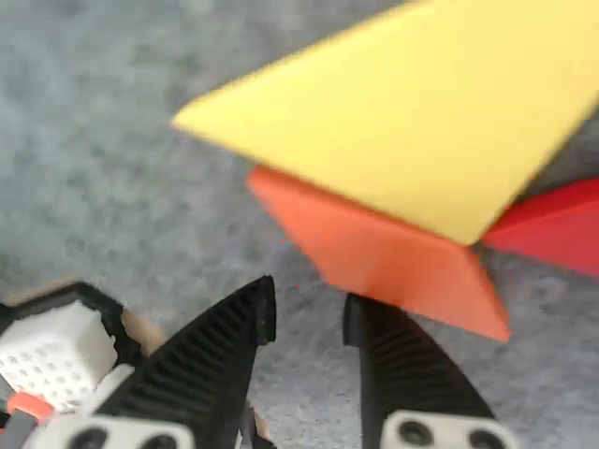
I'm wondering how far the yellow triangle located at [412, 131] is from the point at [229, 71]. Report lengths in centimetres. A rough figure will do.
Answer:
My estimate is 4 cm.
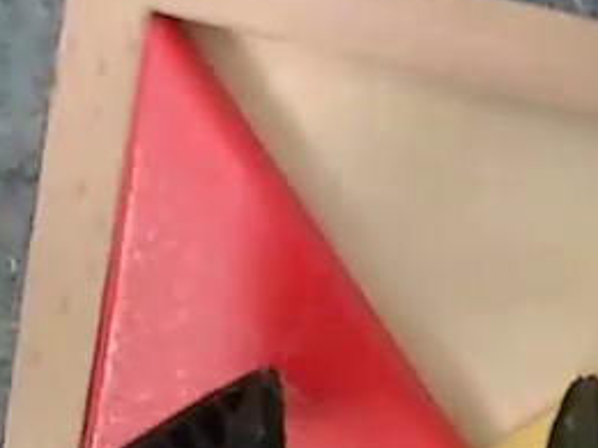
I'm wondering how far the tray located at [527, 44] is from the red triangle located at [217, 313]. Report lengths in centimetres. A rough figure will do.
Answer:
My estimate is 5 cm.
